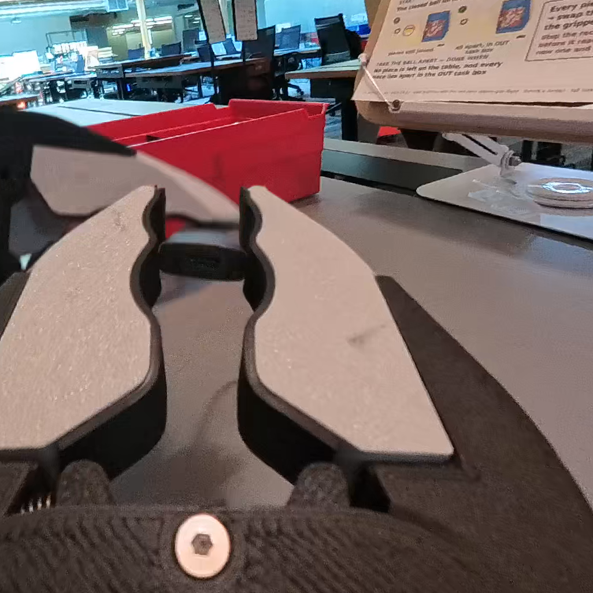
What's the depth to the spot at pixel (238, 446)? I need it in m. 0.231 m
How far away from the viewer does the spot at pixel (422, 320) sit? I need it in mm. 92 mm
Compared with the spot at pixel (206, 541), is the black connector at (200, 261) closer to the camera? no
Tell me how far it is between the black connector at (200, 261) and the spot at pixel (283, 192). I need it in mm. 416 mm
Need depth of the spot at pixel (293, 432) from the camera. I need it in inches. 2.9 in
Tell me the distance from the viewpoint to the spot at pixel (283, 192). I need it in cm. 51.3 cm
